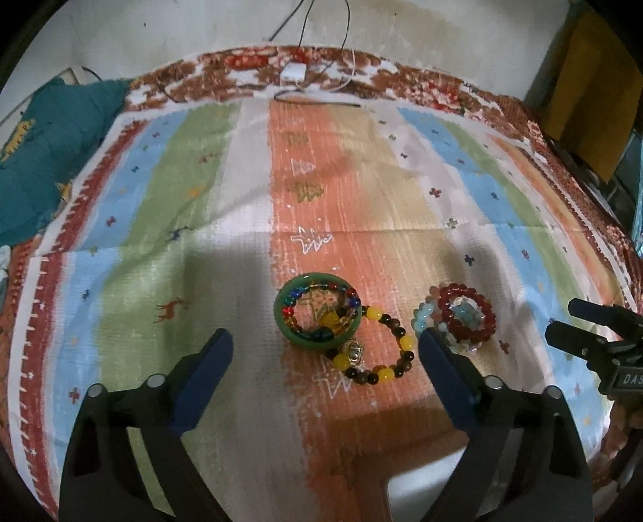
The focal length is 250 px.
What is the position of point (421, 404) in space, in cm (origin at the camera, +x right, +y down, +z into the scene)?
(8.2, 12.0, 17.7)

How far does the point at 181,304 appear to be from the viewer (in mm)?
196

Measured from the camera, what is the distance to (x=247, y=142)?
0.345 meters

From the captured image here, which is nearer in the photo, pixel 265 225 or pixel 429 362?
pixel 429 362

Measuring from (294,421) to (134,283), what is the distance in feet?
0.658

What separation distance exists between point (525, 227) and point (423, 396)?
36.7 centimetres

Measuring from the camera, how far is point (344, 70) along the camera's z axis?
0.589 meters

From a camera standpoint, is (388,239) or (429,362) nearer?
(429,362)

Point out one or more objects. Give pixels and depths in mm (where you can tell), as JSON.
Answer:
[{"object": "yellow-and-dark bead bracelet", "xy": [383, 353]}, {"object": "small white box", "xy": [293, 72], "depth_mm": 549}]

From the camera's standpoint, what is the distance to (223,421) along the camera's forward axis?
14.9 cm

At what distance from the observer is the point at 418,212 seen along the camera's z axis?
305mm

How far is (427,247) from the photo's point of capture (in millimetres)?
275

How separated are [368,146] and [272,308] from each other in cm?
32.1

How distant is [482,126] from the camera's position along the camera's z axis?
61.5 cm

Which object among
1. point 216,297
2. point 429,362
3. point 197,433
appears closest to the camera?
point 429,362

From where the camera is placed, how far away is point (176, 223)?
241 millimetres

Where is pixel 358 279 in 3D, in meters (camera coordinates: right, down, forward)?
(0.032, 0.014, 0.240)

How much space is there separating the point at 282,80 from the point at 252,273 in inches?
23.47
